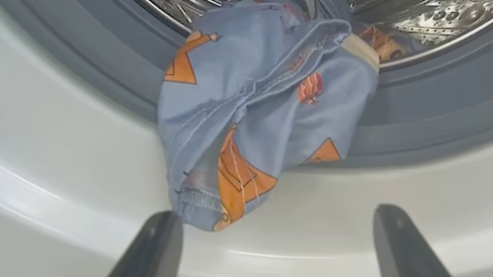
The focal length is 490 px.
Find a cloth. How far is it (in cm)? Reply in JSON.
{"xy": [272, 74], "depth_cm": 21.7}
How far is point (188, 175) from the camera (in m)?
0.207
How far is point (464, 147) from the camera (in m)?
0.243
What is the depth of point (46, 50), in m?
0.202
